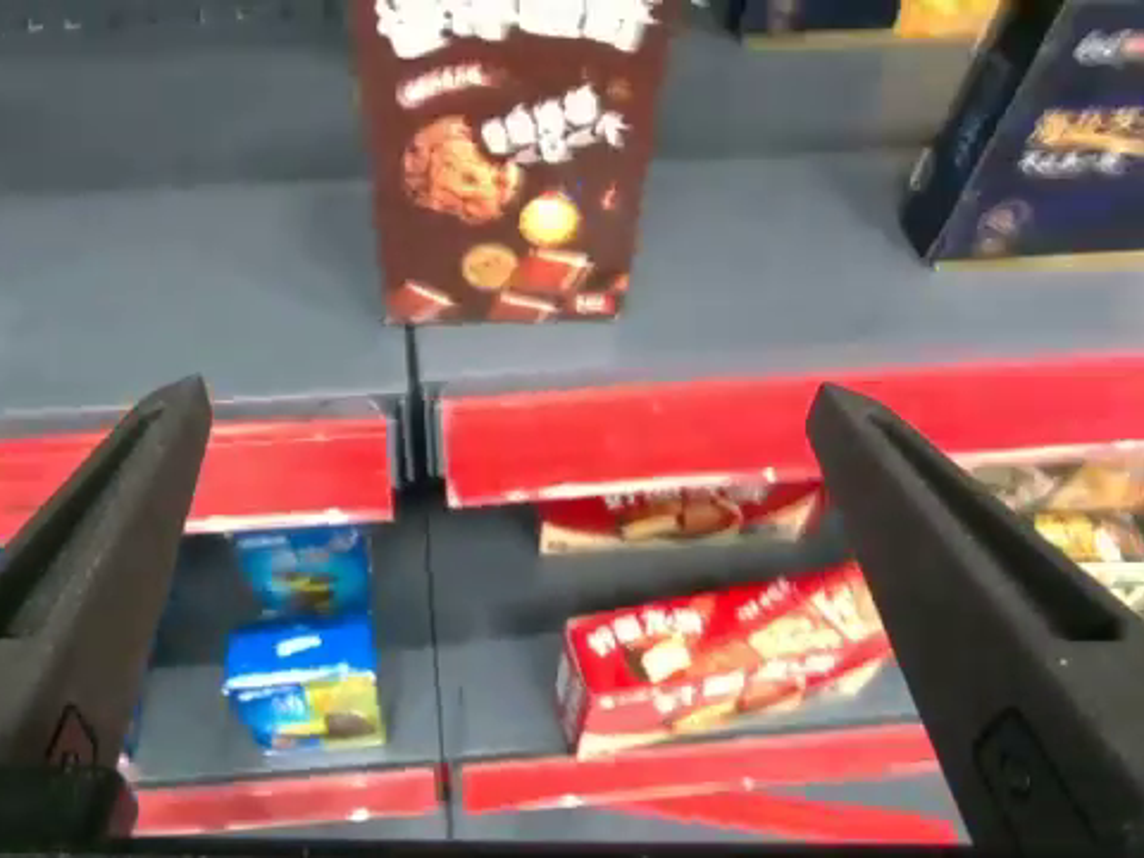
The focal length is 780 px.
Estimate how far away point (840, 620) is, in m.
0.53
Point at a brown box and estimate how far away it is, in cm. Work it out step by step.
Location: (506, 84)
Edges: (375, 162), (647, 162)
Size in pixels = 647 - 375 = 272 px
Actual size ~ 9.0 cm
Distance = focal length * actual size / size in pixels = 780 * 9.0 / 272 = 25.8 cm
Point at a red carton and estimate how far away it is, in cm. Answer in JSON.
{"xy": [678, 666], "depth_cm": 51.0}
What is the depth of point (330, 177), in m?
0.38
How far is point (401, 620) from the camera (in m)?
0.64
